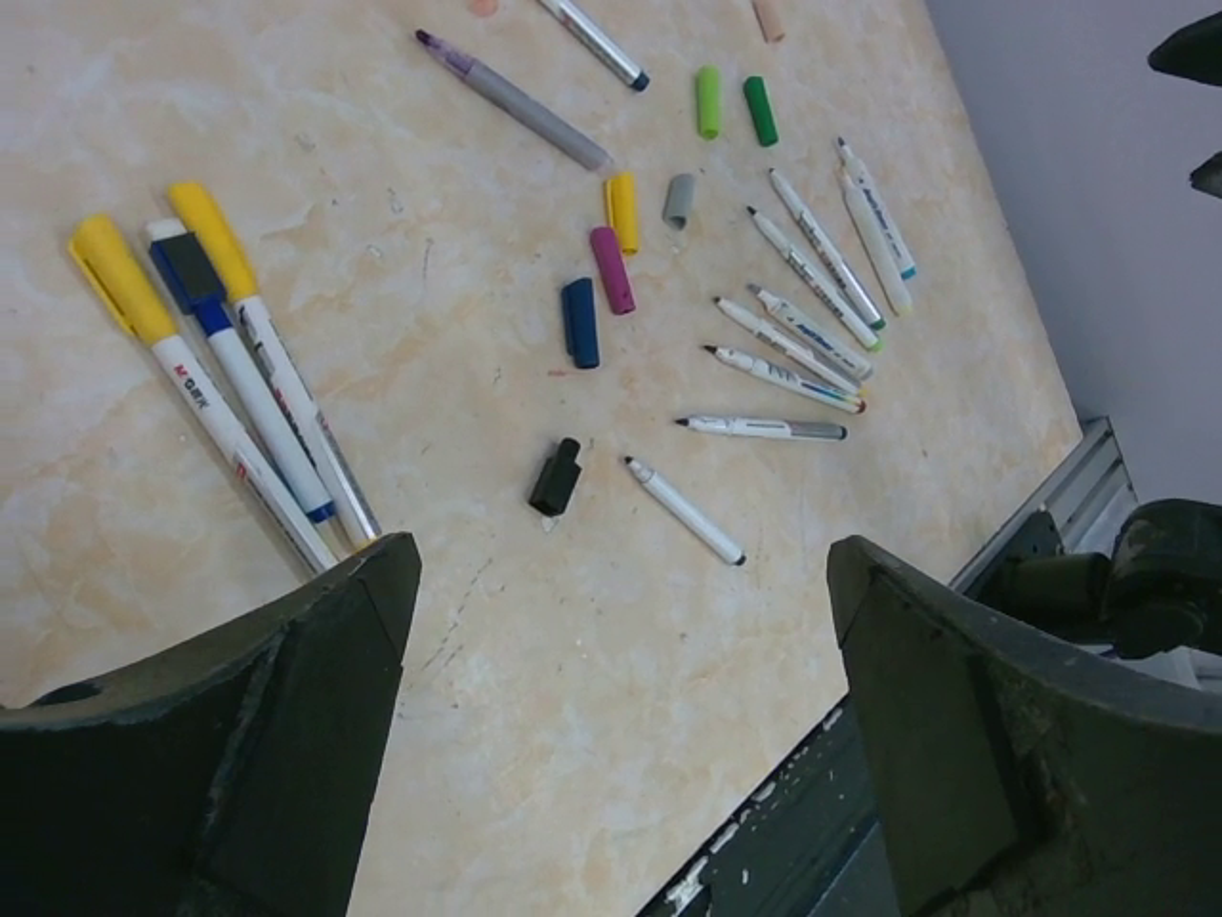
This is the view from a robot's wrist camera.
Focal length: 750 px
the yellow cap at pixel (100,249), width
0.6 inches
What's nearer the camera in this picture, the yellow cap at pixel (100,249) or the grey cap at pixel (680,195)?
The yellow cap
Give the true size of the yellow cap at pixel (100,249) along its longest axis.
1.6 inches
How distant is the yellow cap at pixel (100,249) from the grey cap at pixel (680,195)?
10.6 inches
